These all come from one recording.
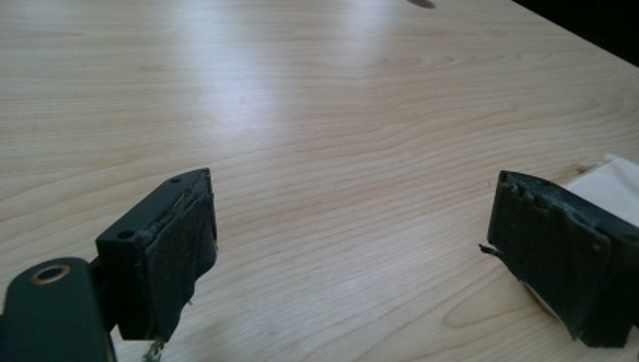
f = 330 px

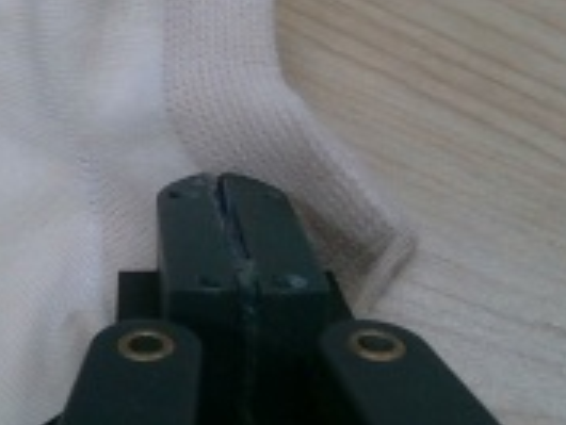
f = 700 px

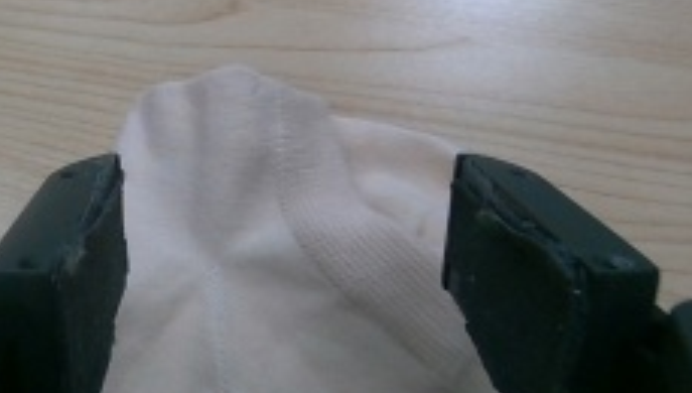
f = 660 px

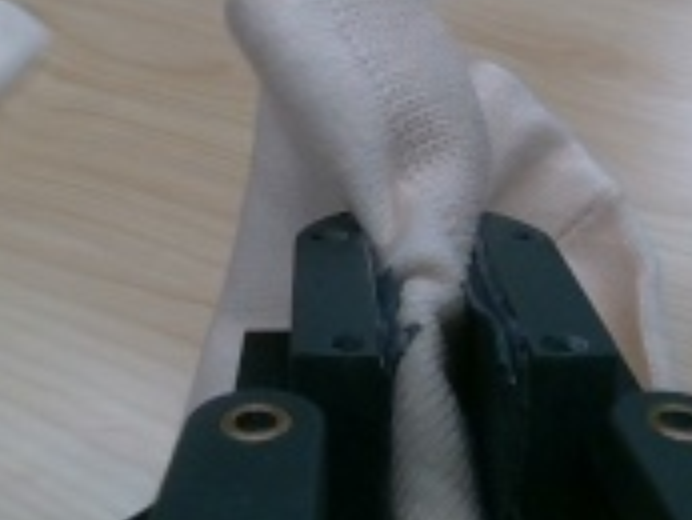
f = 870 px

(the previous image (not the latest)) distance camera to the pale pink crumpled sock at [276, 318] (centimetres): 12.9
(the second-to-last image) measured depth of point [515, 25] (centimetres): 18.8
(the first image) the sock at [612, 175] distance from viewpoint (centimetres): 22.0
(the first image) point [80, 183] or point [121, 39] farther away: point [121, 39]
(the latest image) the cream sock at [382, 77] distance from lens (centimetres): 10.6
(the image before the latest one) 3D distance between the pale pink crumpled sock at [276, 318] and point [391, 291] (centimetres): 2.3
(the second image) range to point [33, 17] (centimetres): 12.7
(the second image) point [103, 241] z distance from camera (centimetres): 10.4
